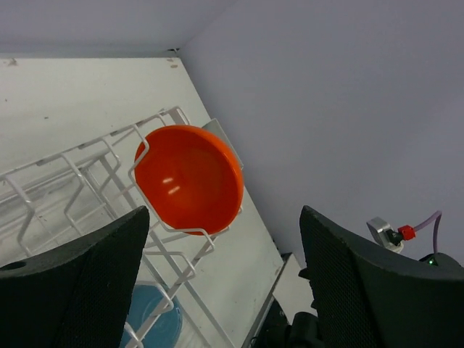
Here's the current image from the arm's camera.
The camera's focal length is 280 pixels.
<question>From the tips of the fingers, how far is it to the dish rack at (97,177)?</question>
<answer>42.1 centimeters</answer>
